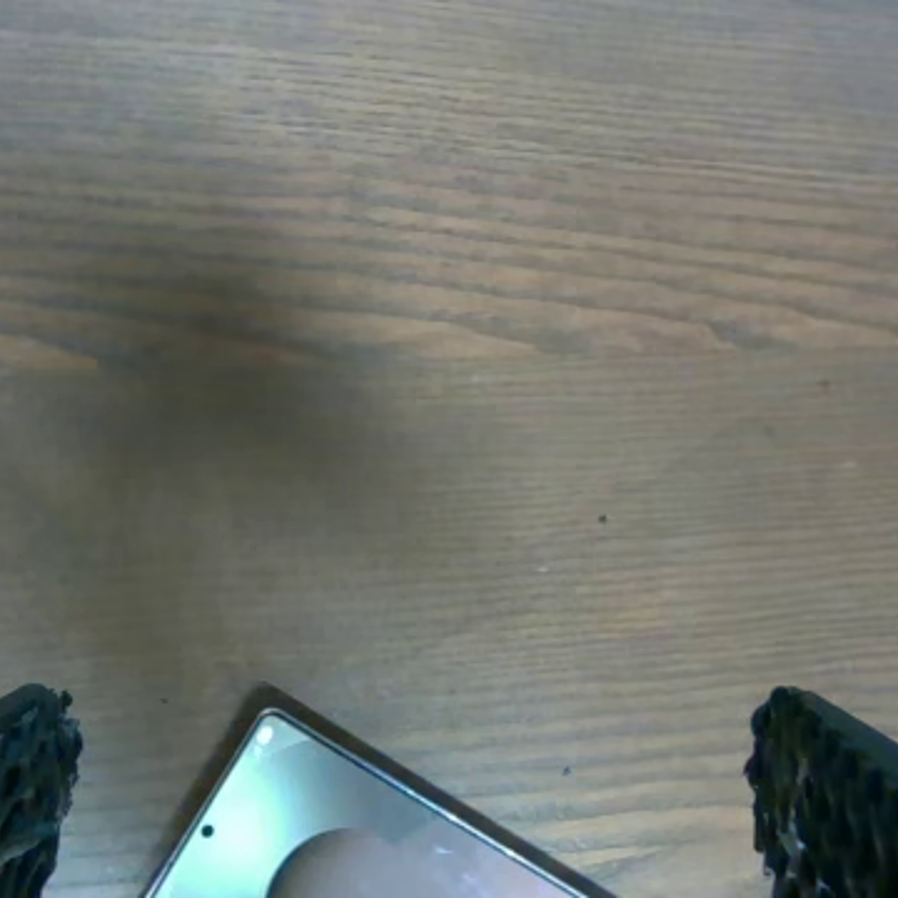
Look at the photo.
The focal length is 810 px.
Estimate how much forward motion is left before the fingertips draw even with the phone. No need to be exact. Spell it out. Four inches.
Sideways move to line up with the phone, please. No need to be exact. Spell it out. One inch to the left.
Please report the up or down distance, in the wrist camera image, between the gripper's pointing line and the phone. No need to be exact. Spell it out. Five inches down.
